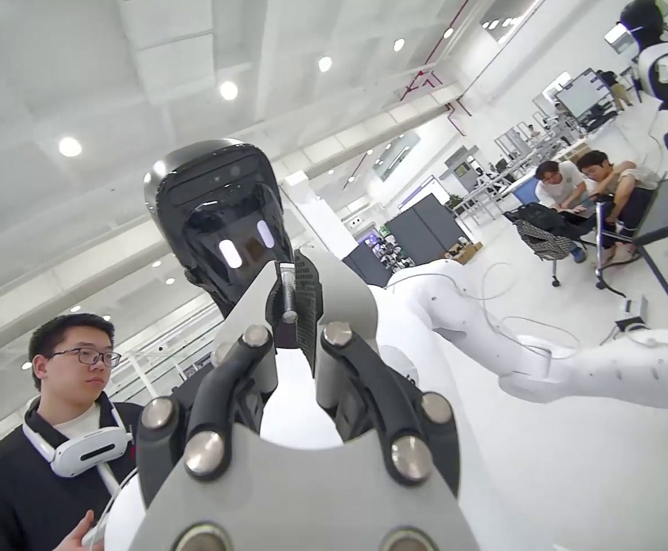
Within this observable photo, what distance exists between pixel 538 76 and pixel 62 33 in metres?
7.493

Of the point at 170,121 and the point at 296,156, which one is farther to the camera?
the point at 296,156

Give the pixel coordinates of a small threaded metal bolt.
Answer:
(287,295)

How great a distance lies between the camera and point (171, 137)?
3841 mm

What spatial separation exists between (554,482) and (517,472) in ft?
0.589

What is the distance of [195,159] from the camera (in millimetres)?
266

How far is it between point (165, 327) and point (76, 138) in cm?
384.9

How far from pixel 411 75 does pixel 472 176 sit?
2784 mm

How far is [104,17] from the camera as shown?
2302mm

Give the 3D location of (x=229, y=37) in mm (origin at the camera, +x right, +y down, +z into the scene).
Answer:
(-1371, -3113, 3290)

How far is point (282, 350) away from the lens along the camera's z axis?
32.1 centimetres

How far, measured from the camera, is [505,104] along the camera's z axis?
5943 millimetres

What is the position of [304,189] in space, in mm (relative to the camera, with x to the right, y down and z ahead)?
(-618, -1600, 5075)

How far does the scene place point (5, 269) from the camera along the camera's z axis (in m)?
3.478

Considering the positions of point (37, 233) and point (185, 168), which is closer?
point (185, 168)

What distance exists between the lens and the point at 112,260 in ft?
13.070

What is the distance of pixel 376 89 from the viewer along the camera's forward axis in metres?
5.809

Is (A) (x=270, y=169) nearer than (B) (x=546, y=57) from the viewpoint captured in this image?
Yes
